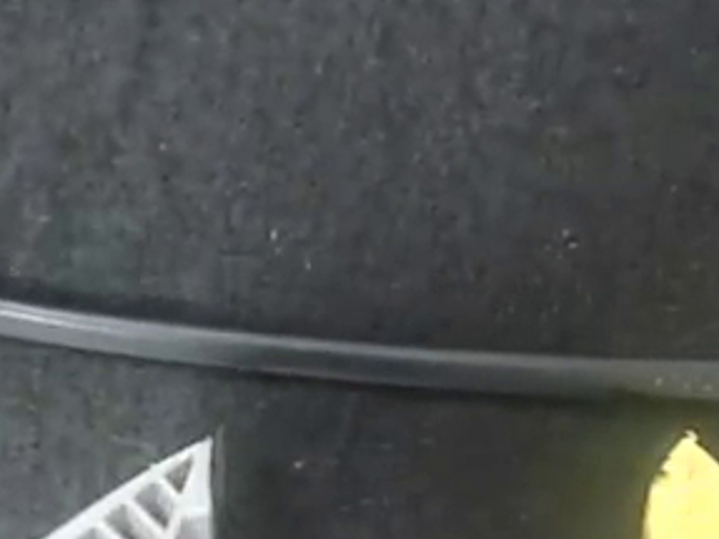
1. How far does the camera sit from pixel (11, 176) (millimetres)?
Roughly 125 mm
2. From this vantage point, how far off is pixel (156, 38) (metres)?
Roughly 0.124 m
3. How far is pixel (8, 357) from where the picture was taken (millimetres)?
Roughly 128 mm
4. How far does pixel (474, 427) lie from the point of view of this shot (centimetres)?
Roughly 13.3 cm
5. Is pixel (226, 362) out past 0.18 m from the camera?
Nope
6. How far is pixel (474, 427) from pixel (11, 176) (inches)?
Roughly 2.3 in
